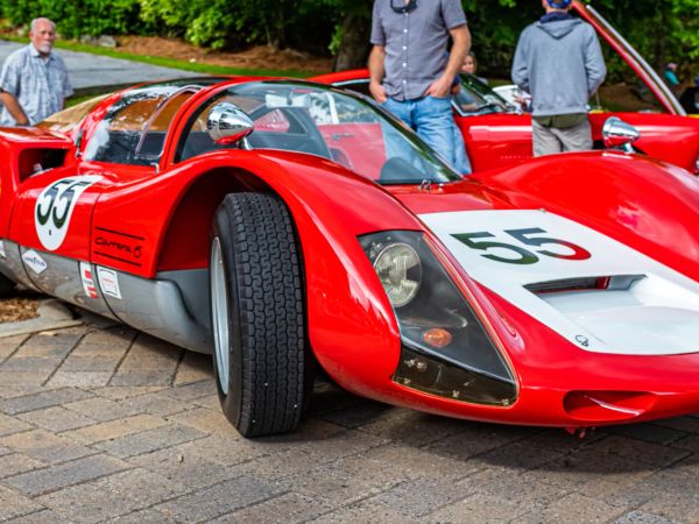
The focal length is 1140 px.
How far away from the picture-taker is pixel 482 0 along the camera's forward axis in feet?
42.9

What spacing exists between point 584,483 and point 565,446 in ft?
1.12

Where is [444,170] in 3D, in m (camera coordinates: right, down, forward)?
(0.36, -0.35, 4.36)

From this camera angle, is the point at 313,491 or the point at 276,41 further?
the point at 276,41

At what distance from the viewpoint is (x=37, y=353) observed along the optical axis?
4536 millimetres

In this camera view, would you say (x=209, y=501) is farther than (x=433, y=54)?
No

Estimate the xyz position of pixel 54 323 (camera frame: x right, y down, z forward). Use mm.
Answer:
(-1315, 272, 5035)

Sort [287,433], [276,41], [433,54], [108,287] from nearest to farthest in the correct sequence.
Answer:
1. [287,433]
2. [108,287]
3. [433,54]
4. [276,41]

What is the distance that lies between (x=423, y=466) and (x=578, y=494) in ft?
1.50

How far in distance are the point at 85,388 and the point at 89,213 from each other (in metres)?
0.66

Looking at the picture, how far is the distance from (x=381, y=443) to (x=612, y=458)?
693mm

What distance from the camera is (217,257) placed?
373 cm

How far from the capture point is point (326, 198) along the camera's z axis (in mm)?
3337

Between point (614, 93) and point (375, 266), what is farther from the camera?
point (614, 93)

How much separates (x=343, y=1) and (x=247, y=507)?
33.6ft

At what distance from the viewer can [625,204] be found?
13.2 ft

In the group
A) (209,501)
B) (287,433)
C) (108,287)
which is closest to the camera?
(209,501)

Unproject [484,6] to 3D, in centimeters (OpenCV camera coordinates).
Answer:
(155, -294, 1308)

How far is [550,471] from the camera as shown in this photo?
3.27 m

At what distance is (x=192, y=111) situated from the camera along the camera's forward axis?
4.33 meters

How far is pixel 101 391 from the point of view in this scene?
4.02 m

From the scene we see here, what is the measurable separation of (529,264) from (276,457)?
0.96 metres

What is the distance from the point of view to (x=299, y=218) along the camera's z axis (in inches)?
132
